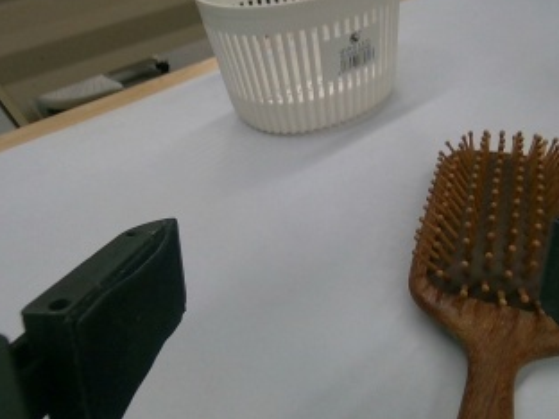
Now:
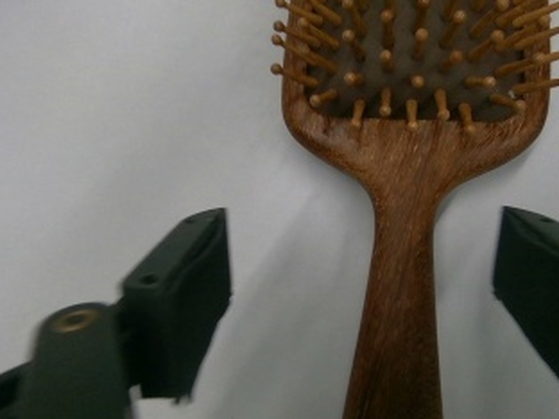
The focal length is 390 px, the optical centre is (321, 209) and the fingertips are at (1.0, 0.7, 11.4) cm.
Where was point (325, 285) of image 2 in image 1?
[419, 417]
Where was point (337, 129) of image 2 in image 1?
[446, 300]
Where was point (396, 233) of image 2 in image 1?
[484, 377]
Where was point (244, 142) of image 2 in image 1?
[372, 299]
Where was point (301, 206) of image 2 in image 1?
[408, 352]
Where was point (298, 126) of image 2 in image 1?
[419, 292]
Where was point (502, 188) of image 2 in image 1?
out of view
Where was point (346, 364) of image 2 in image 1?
out of view
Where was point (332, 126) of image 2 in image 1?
[443, 297]
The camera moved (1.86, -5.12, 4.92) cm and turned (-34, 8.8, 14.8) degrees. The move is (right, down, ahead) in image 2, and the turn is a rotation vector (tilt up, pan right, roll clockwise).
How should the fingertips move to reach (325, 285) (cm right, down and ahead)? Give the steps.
Match in image 1: (419, 417)
Lens distortion: small
With the camera's turn undone = (419, 417) rotated by (34, -8.8, -14.8) degrees = (365, 148)
Parallax in y = 148 - 285 = -137 px
Pixels from centre = 148 - 209 = -61 px
Depth = (focal length · move down - pixels from centre · move ahead) / parallax = (390 · (-5.12) - (-61) · 4.92) / (-137) = (-1996.8 - (-300.12)) / (-137) = -1696.68 / (-137) = 12.4 cm
Right of the camera = (x - centre x) · depth / focal length = (325 - 321) · 12.4 / 390 = 0.1 cm
Down from the camera = (y - centre y) · depth / focal length = (285 - 209) · 12.4 / 390 = 2.4 cm
Offset = (right, down, depth) - fingertips = (0.1, 2.4, 12.4) - (1.0, 0.7, 11.4) = (-0.9, 1.7, 1.0) cm
Between the fingers? no
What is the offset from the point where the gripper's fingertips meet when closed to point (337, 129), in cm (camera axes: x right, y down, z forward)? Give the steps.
Match in image 1: (446, 300)
Lens distortion: small
With the camera's turn undone = (446, 300) rotated by (34, -8.8, -14.8) degrees = (375, 34)
Parallax in y = 34 - 129 = -95 px
Pixels from centre = 34 - 209 = -175 px
Depth = (focal length · move down - pixels from centre · move ahead) / parallax = (390 · (-5.12) - (-175) · 4.92) / (-95) = (-1996.8 - (-861)) / (-95) = -1135.8 / (-95) = 12.0 cm
Right of the camera = (x - centre x) · depth / focal length = (337 - 321) · 12.0 / 390 = 0.5 cm
Down from the camera = (y - centre y) · depth / focal length = (129 - 209) · 12.0 / 390 = -2.5 cm
Offset = (right, down, depth) - fingertips = (0.5, -2.5, 12.0) - (1.0, 0.7, 11.4) = (-0.5, -3.2, 0.6) cm
Between the fingers? no
